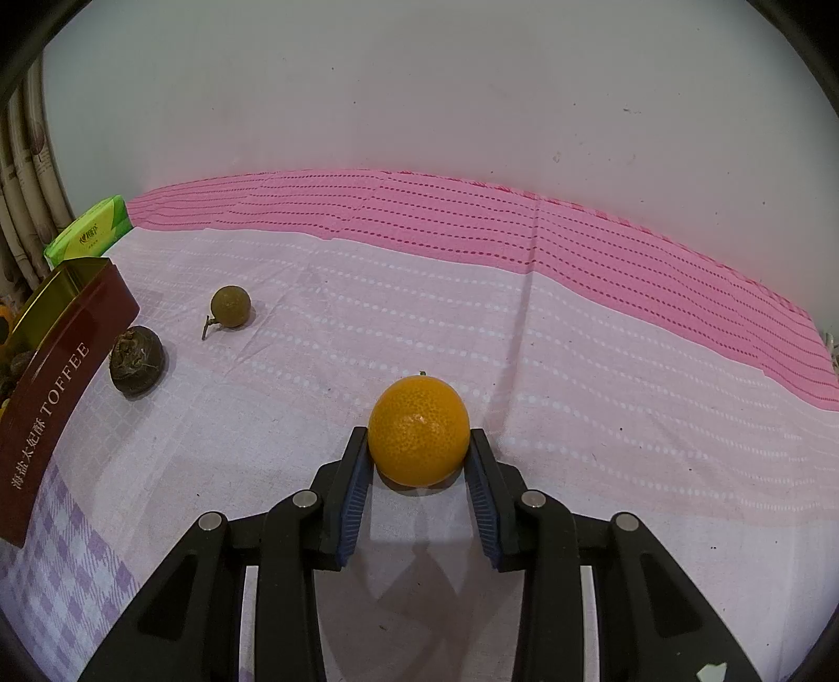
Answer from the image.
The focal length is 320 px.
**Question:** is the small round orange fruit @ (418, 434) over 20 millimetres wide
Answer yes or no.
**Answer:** Yes.

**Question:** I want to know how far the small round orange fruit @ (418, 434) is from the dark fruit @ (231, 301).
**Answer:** 132 millimetres.

